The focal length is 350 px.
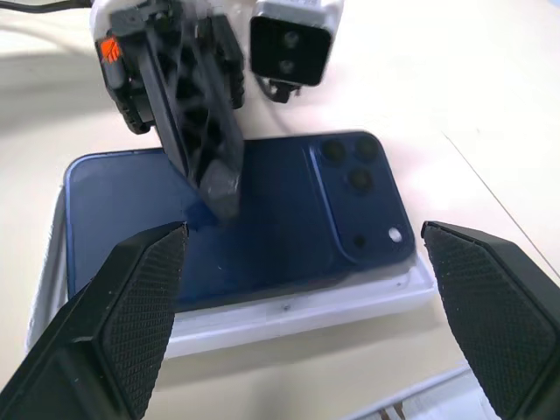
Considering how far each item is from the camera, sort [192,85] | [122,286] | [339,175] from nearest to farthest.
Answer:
[122,286] < [192,85] < [339,175]

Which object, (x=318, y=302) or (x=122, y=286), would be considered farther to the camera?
(x=318, y=302)

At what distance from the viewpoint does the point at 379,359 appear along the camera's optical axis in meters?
0.16

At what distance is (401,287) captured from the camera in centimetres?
17.6

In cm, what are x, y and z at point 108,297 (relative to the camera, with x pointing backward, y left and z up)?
(-6.2, 3.0, -1.6)

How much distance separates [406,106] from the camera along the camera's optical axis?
29.1 centimetres

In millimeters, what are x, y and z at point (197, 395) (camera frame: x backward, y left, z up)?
(-140, 32, -76)

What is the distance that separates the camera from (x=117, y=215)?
0.15m

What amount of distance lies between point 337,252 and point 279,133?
114 millimetres

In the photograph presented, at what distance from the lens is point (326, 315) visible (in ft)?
0.54

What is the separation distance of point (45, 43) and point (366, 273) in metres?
0.29

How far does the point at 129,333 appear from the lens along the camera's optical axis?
0.209 feet

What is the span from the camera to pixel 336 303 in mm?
167

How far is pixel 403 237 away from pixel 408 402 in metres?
0.08

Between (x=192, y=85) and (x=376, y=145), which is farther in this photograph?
(x=376, y=145)

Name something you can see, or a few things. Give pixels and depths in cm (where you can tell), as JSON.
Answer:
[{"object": "white box", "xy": [289, 310], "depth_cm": 16.2}, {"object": "phone", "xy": [254, 218]}]

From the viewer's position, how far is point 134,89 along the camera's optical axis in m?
0.13

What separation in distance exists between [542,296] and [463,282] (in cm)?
2.0
